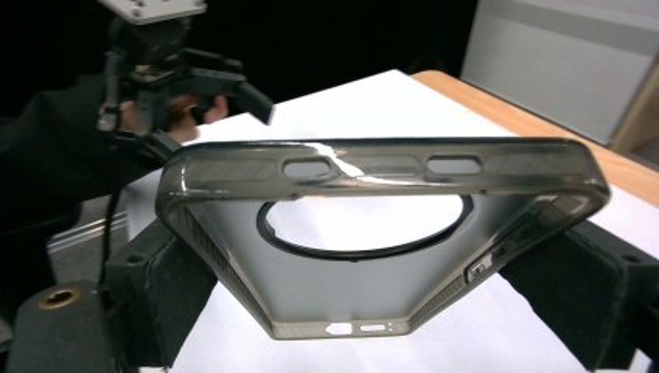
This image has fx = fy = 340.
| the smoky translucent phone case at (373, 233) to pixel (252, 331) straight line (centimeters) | 14.8 |
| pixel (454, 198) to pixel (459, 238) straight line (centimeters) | 32.1 |
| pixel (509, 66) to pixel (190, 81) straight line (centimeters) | 163.6 |
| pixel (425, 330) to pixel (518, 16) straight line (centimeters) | 159.9 |
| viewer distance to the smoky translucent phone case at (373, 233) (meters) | 0.349 |
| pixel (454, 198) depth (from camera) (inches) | 15.0 |
